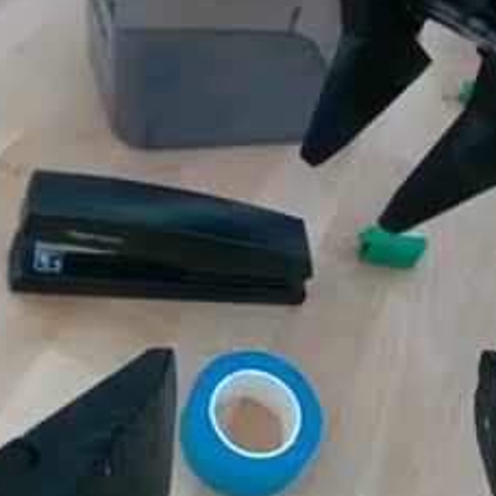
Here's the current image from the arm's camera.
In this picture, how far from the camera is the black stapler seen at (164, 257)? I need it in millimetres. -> Depth: 349 millimetres.
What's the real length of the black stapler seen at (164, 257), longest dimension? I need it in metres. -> 0.145 metres or so.
